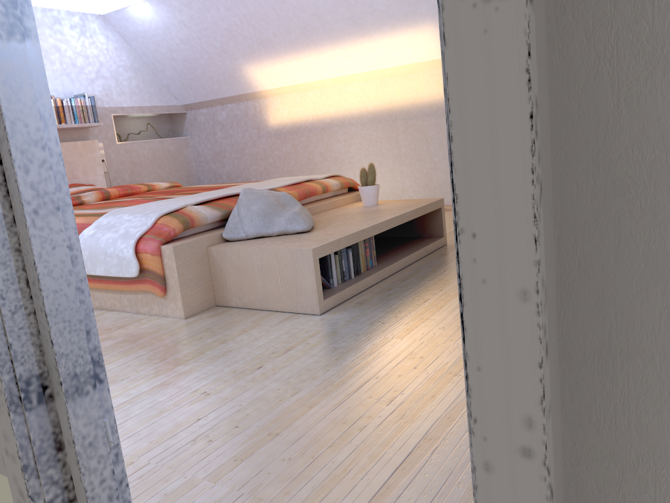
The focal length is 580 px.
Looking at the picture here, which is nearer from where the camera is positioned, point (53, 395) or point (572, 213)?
point (572, 213)

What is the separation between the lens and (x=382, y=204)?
148 inches

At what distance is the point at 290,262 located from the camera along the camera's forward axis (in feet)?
8.60

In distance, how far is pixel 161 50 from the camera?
595cm

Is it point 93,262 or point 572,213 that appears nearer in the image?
point 572,213

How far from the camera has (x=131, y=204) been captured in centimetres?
370

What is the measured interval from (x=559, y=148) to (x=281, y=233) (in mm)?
2416

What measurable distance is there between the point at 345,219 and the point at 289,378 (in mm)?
1487

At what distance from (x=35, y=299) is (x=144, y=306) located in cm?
188

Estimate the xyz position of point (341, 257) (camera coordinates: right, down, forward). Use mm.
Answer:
(34, 28, 2893)

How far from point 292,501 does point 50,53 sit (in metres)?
5.34

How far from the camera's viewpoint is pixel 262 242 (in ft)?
9.40

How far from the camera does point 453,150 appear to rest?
50 centimetres

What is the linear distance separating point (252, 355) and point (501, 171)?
1833 mm

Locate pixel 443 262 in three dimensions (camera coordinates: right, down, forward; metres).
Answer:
(0.62, 0.07, 3.31)

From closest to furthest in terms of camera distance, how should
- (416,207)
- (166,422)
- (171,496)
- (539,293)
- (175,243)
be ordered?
1. (539,293)
2. (171,496)
3. (166,422)
4. (175,243)
5. (416,207)

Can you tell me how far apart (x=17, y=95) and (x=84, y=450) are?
0.69 meters

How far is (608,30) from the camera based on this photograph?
0.56m

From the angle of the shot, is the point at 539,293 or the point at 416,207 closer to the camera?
the point at 539,293

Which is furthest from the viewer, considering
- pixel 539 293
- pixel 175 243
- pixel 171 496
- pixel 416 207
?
pixel 416 207

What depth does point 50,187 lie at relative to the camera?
42.7 inches

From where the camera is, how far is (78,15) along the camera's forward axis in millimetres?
5573

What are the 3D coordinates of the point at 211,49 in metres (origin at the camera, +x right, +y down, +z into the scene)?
(-1.21, -1.99, 5.71)
